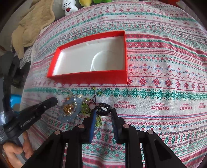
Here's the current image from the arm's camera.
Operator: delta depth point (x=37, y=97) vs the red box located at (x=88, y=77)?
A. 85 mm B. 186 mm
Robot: A
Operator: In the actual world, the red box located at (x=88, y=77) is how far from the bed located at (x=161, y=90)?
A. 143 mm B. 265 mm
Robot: A
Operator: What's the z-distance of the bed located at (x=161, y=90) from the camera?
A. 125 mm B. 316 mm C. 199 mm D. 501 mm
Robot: A
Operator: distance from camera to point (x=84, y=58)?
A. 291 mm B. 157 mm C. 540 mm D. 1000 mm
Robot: B
